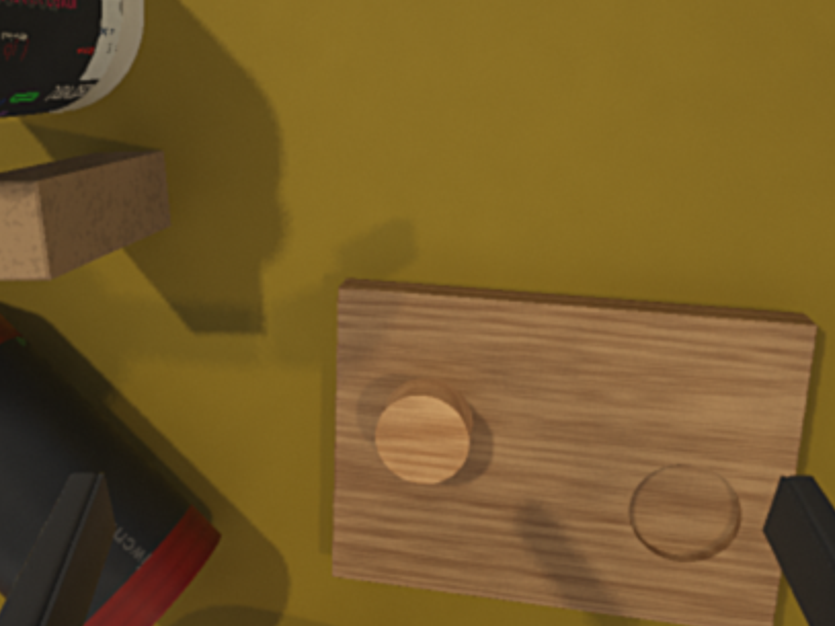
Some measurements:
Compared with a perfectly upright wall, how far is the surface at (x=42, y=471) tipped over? 41 degrees
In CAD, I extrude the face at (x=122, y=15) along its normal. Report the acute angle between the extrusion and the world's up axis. 89 degrees
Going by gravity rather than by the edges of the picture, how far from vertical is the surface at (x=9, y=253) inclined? 90 degrees
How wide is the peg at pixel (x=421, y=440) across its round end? 3 cm
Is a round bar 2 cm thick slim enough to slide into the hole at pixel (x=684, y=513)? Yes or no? yes
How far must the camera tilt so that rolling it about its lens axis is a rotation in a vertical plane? 71 degrees
